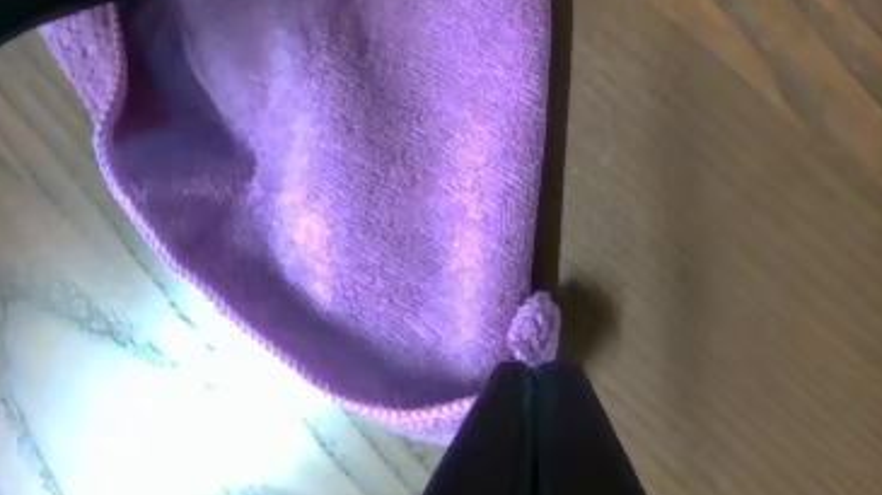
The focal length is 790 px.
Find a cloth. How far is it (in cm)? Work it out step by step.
Position in the image: (346, 66)
Opposite edges: (68, 73), (549, 73)
Span in pixels = 549 - 68 = 481 px
True span: about 14.8 cm
Distance = focal length * true span / span in pixels = 790 * 14.8 / 481 = 24.3 cm
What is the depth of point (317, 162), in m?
0.23
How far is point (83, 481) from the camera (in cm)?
25.7
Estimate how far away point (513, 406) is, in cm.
7.8
